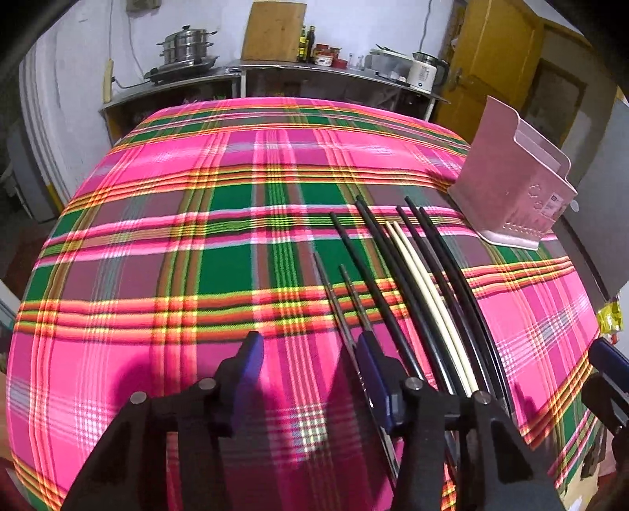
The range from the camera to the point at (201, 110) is 344 millimeters.
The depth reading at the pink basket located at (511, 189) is 162 millimeters.
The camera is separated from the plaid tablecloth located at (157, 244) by 153 millimeters.
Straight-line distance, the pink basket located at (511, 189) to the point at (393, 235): 139 millimeters.
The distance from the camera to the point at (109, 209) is 167 millimeters.
